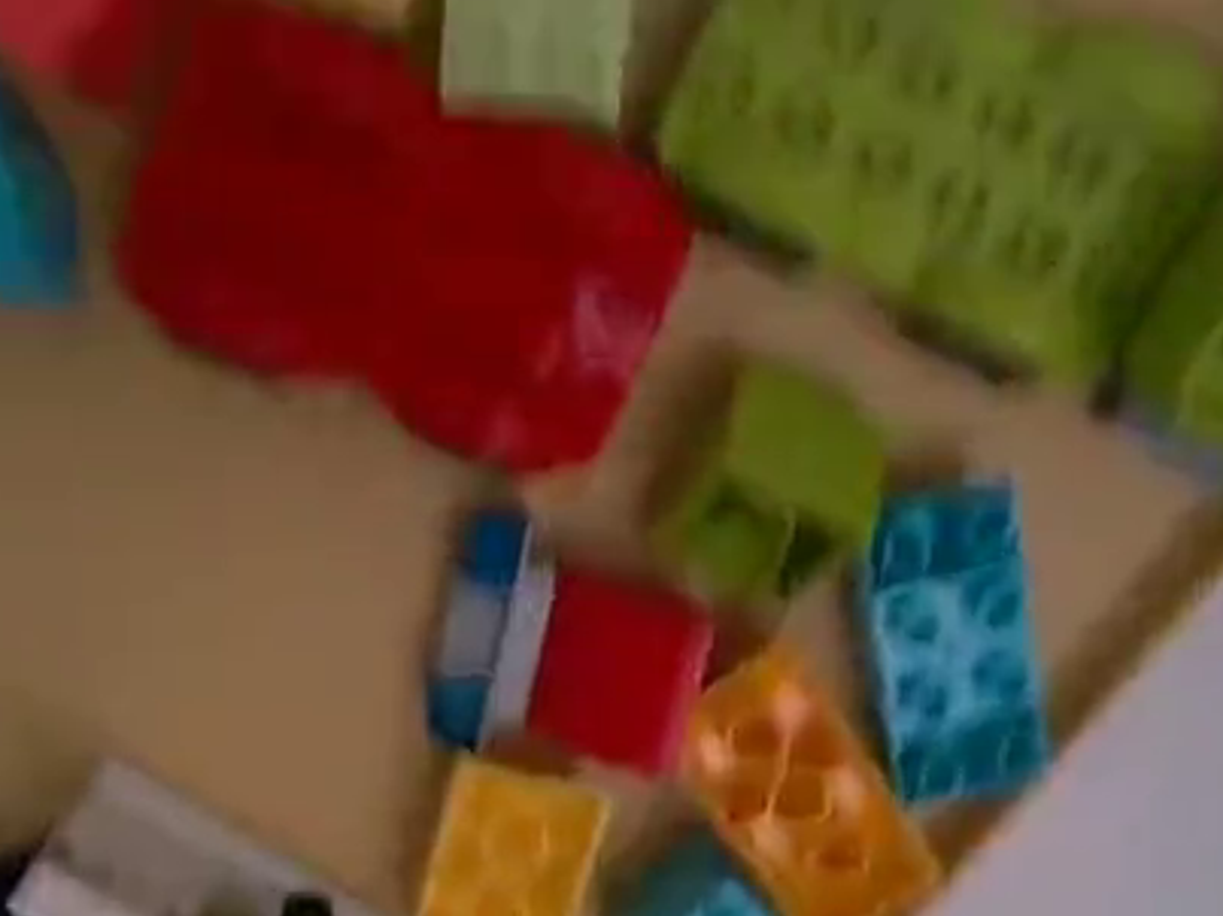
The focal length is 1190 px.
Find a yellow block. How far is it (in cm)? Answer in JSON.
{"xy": [508, 868], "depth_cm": 24.4}
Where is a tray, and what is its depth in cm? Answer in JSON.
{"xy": [201, 544], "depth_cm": 24.7}
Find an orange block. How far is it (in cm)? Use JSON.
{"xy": [805, 793], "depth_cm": 24.3}
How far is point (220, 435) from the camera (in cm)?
24.1
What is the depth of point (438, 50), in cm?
21.1
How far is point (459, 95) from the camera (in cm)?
20.8
